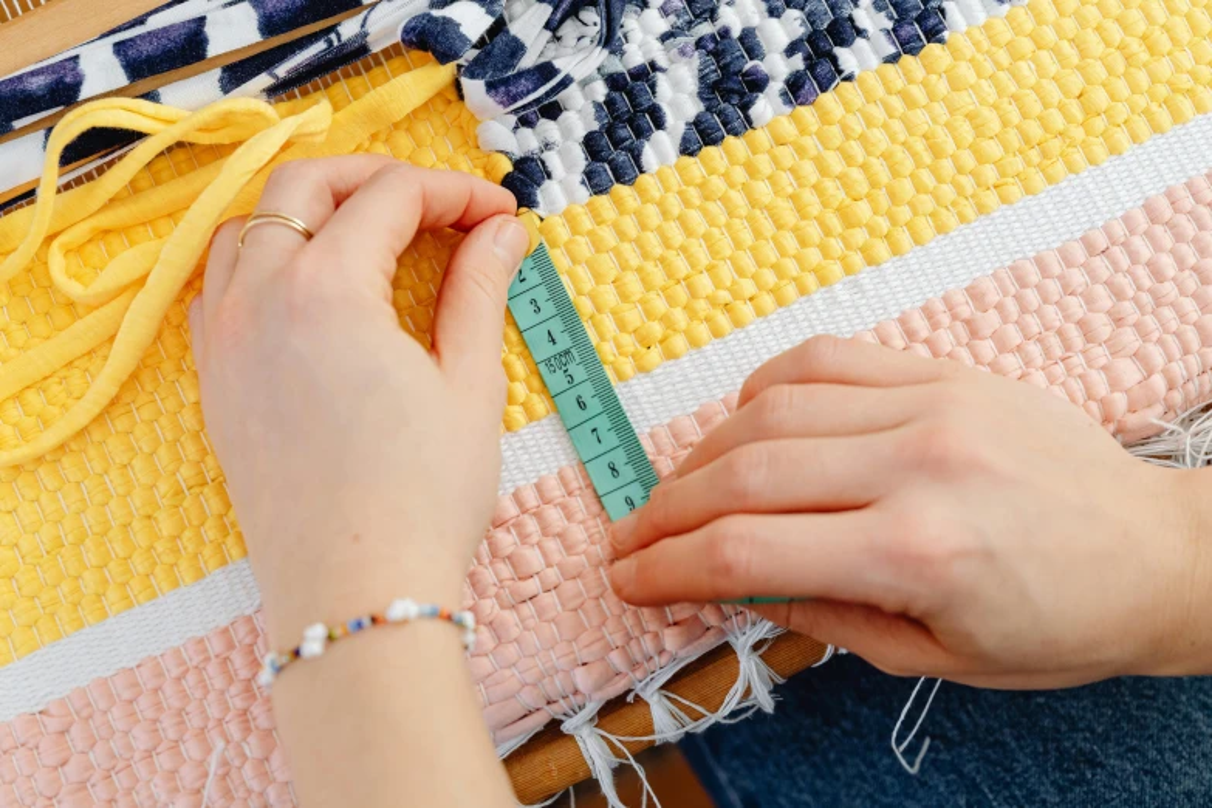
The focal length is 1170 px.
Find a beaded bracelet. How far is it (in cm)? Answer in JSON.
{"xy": [358, 624], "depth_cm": 27.5}
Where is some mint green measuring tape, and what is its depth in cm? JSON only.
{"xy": [584, 390], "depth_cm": 34.4}
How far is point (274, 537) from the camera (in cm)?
29.0
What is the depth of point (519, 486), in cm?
33.9
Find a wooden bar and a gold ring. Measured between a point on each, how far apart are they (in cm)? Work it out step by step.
Wooden bar: at (635, 718), depth: about 33.5 cm
Gold ring: at (273, 220), depth: about 30.7 cm
Gap across the image: about 16.9 cm
Depth gap = 33.5 - 30.7 = 2.8 cm
Straight-line distance = sqrt(gap across the image^2 + depth gap^2) = sqrt(16.9^2 + 2.8^2) = 17.1 cm
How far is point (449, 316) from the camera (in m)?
0.314
